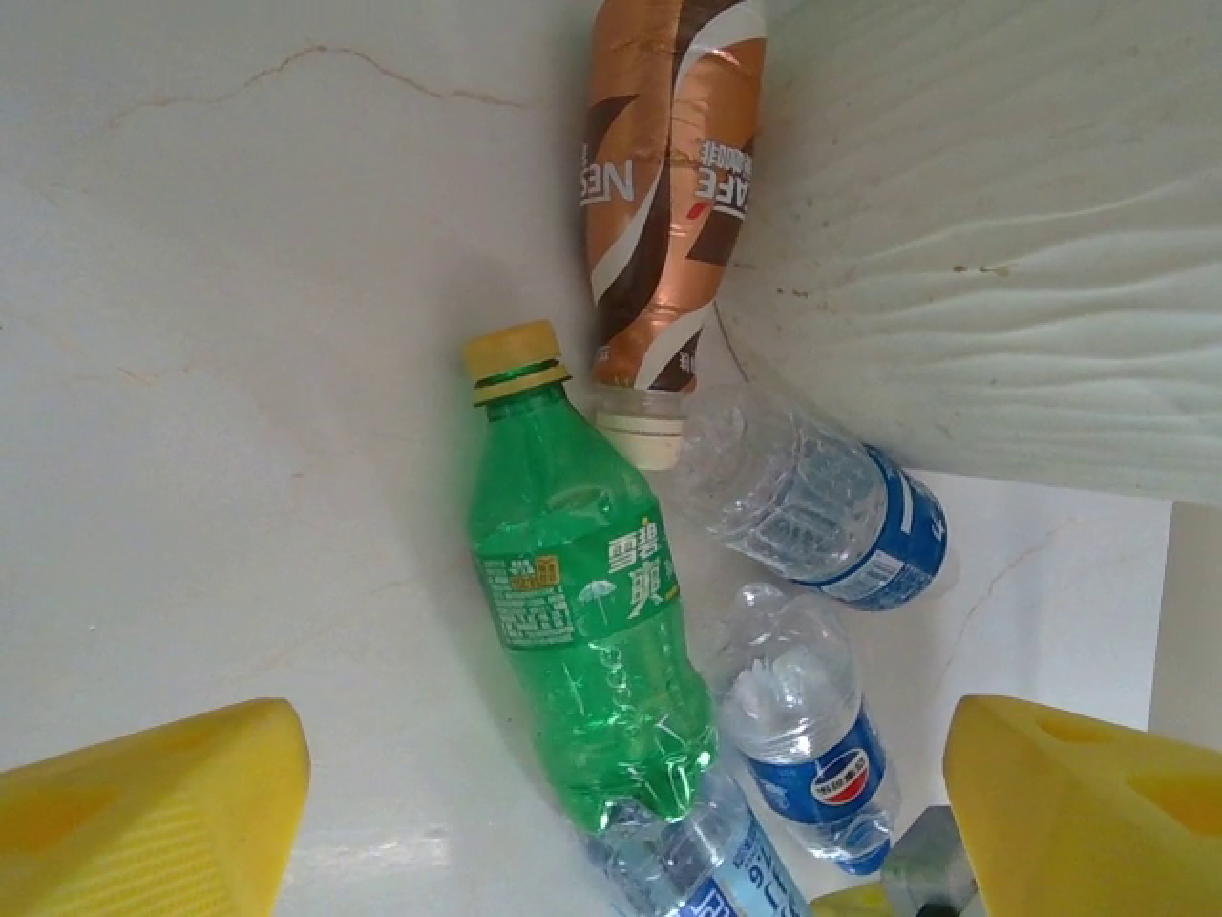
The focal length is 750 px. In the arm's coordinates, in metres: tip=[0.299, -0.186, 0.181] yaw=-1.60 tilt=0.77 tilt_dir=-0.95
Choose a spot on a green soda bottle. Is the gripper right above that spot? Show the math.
Green soda bottle: at (583, 595)
Spot straight below the gripper: (294, 574)
Gap right in the picture ~ 0.067 m
Gap up in the picture ~ -0.007 m
Picture right, in the arm's axes = (cos(yaw), sin(yaw)) = (cos(-1.60), sin(-1.60)) = (-0.029, -1.000)
Picture up, in the arm's axes = (-sin(yaw), cos(yaw)) = (1.000, -0.029)
Move = gap right * picture right + gap up * picture up = 0.067 * (-0.029, -1.000) + (-0.007) * (1.000, -0.029) = (-0.009, -0.067) m
Goal = tip + move = (0.299, -0.186) + (-0.009, -0.067) = (0.290, -0.253) m
Distance to move = sqrt((-0.009)**2 + (-0.067)**2) = 0.068 m
Lined up (within 0.02 m)? 0.068 >= 0.02, so no
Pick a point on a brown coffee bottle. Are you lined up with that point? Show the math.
Brown coffee bottle: at (659, 191)
Spot straight below the gripper: (294, 574)
Gap right in the picture ~ 0.101 m
Gap up in the picture ~ 0.118 m
Picture right, in the arm's axes = (cos(yaw), sin(yaw)) = (cos(-1.60), sin(-1.60)) = (-0.029, -1.000)
Picture up, in the arm's axes = (-sin(yaw), cos(yaw)) = (1.000, -0.029)
Move = gap right * picture right + gap up * picture up = 0.101 * (-0.029, -1.000) + 0.118 * (1.000, -0.029) = (0.115, -0.104) m
Goal = tip + move = (0.299, -0.186) + (0.115, -0.104) = (0.414, -0.290) m
Distance to move = sqrt(0.115**2 + (-0.104)**2) = 0.155 m
Lined up (within 0.02 m)? 0.155 >= 0.02, so no
